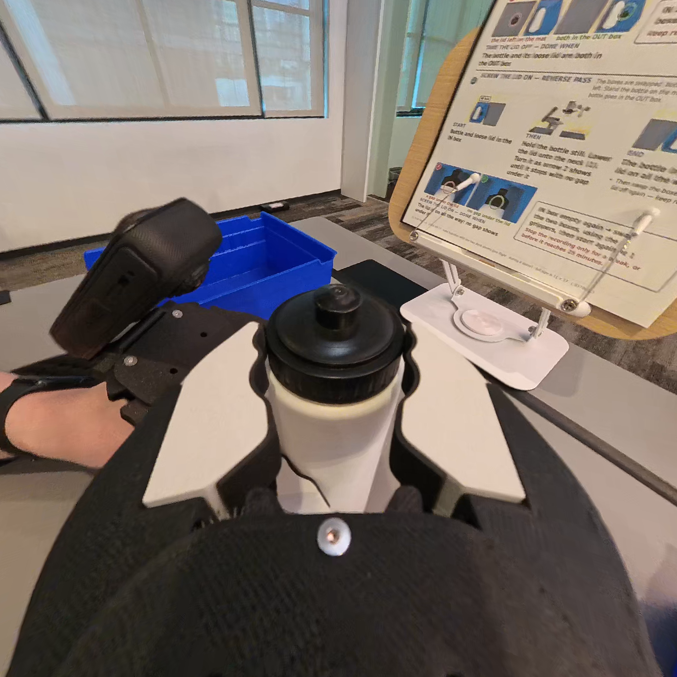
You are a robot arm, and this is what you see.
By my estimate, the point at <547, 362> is forty-one centimetres from the camera.
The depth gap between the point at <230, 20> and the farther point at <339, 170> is one hundred nineteen centimetres.
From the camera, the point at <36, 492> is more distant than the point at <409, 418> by eighteen centimetres.
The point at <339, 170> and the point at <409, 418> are three hundred eighty-two centimetres apart.
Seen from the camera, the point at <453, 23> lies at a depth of three hundred thirty-nine centimetres.
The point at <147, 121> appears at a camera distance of two hundred nine centimetres.
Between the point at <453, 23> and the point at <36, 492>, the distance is five hundred twenty-six centimetres.
